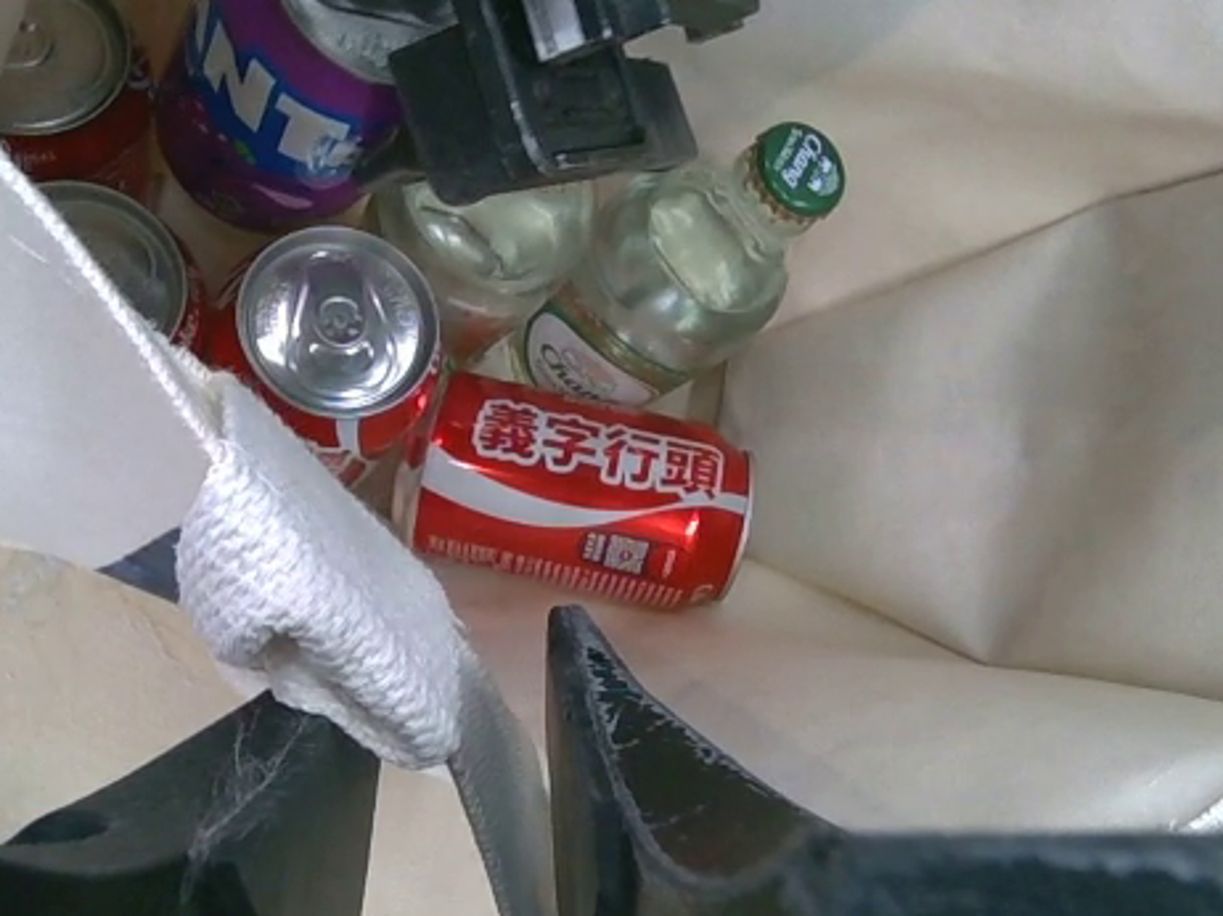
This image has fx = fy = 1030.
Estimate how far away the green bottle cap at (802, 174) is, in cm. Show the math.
Actual span ≈ 2.6 cm
Endpoints: (778, 125), (822, 215)
Span in the image = √((822 − 778)² + (215 − 125)²) = 100 px
Depth = focal length × actual span ÷ span in the image = 1030 × 2.6 ÷ 100 = 26.8 cm
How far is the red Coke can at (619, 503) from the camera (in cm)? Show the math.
Actual span ≈ 11.2 cm
Endpoints: (409, 458), (746, 531)
Span in the image = √((746 − 409)² + (531 − 458)²) = 345 px
Depth = focal length × actual span ÷ span in the image = 1030 × 11.2 ÷ 345 = 33.4 cm
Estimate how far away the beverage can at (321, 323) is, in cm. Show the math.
Actual span ≈ 6.1 cm
Endpoints: (251, 260), (423, 414)
Span in the image = √((423 − 251)² + (414 − 260)²) = 231 px
Depth = focal length × actual span ÷ span in the image = 1030 × 6.1 ÷ 231 = 27.2 cm
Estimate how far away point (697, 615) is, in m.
0.36
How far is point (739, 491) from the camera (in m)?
0.34
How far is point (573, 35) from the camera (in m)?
0.13
